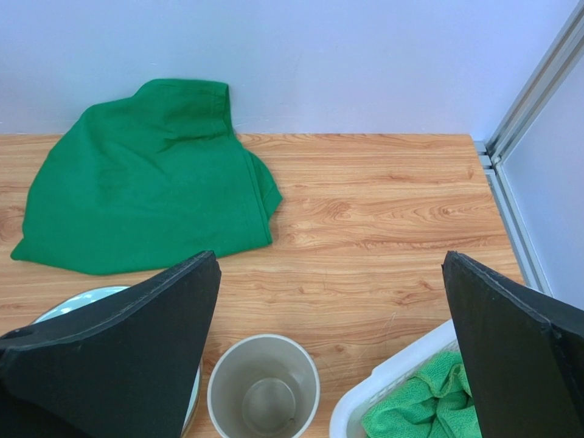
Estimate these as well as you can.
How far forward until the jaws are level with the green cloth at (141, 191), in cm? Number only.
Answer:
26
How far apart are the jaw tips and the beige cup at (264, 394), in cm? Number only.
Answer:
33
Give the horizontal offset in the image from the fingertips to the green cloth at (141, 191). In cm, please.
Answer:
left by 24
